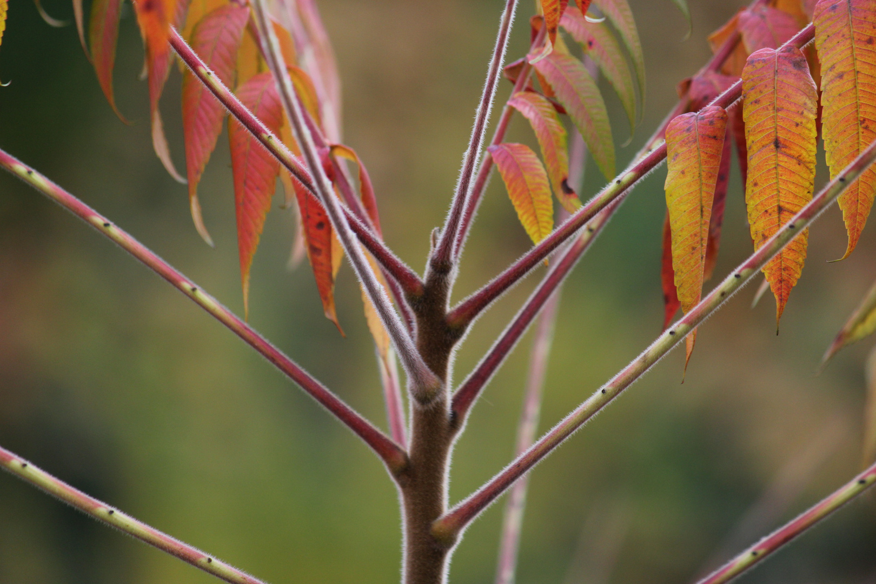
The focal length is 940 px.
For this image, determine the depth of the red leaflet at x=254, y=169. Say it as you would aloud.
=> Thirteen inches.
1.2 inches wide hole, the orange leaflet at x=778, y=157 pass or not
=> Yes.
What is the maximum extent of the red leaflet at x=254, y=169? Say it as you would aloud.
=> Three inches.
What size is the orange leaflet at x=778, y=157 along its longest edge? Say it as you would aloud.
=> Three inches.
